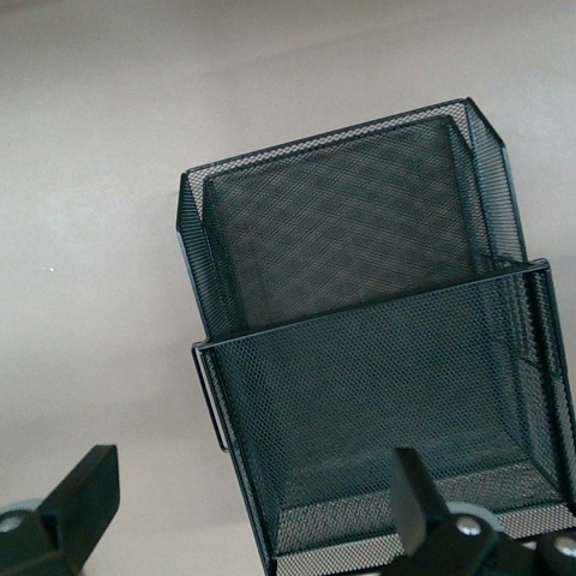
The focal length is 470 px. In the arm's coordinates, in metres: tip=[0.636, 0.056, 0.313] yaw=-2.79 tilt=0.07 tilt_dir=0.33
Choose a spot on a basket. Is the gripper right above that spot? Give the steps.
Basket: pixel (426, 293)
Where the gripper would land: (297, 313)
Error right in the picture ≈ 0.095 m
Error up in the picture ≈ 0.038 m
Picture right, in the arm's axes = (cos(yaw), sin(yaw)) = (cos(-2.79), sin(-2.79)) = (-0.939, -0.344)
Picture up, in the arm's axes = (-sin(yaw), cos(yaw)) = (0.344, -0.939)
Move = error right × picture right + error up × picture up = 0.095 × (-0.939, -0.344) + 0.038 × (0.344, -0.939) = (-0.076, -0.068) m
Goal = tip + move = (0.636, 0.056) + (-0.076, -0.068) = (0.560, -0.012) m
Distance to move = √((-0.076)² + (-0.068)²) = 0.102 m
Lined up (within 0.02 m)? 0.102 ≥ 0.02, so no
